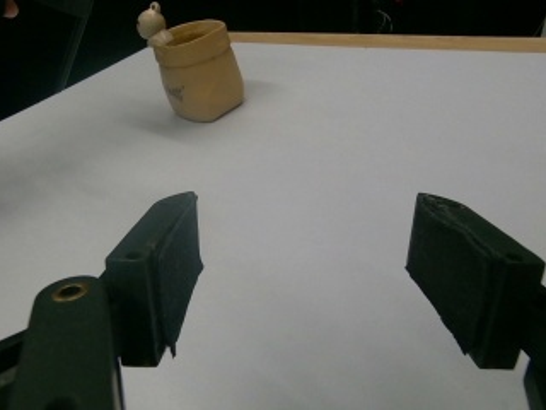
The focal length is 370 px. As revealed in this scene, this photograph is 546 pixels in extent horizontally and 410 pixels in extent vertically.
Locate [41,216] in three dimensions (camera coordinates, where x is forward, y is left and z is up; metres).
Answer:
(0.300, 0.189, -0.009)

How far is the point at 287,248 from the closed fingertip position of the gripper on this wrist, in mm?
108

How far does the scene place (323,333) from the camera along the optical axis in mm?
173

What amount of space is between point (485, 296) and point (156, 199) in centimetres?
25.1

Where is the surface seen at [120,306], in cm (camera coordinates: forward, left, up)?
(7.0, 2.9, -1.9)

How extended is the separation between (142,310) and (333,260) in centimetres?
14.7

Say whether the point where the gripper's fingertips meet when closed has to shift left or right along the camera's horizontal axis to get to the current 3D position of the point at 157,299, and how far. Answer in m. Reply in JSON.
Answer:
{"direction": "left", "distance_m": 0.031}

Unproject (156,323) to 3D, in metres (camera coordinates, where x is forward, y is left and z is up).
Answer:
(0.072, 0.023, -0.023)

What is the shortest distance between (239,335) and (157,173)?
18.0cm

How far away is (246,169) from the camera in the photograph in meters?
0.29

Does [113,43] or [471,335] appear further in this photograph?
[113,43]

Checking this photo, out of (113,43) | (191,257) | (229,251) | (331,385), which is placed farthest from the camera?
(113,43)

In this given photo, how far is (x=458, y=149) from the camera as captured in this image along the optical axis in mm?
254

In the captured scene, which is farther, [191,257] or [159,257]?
[191,257]

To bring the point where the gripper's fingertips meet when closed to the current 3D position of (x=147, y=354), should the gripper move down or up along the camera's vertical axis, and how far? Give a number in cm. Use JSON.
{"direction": "down", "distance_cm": 2.3}

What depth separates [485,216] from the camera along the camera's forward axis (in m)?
0.20

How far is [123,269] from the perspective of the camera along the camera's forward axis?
68mm

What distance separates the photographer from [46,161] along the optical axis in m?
0.37

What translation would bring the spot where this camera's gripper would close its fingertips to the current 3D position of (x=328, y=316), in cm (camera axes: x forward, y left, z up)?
(6.6, -1.8, -4.7)

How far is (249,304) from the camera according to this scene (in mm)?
193

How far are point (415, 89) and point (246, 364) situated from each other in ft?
0.90

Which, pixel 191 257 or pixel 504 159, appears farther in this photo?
pixel 504 159

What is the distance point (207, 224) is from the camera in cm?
24.9

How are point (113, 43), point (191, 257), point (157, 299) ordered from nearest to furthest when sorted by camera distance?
point (157, 299)
point (191, 257)
point (113, 43)

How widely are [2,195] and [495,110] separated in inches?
16.78

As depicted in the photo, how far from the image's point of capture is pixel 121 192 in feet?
0.99
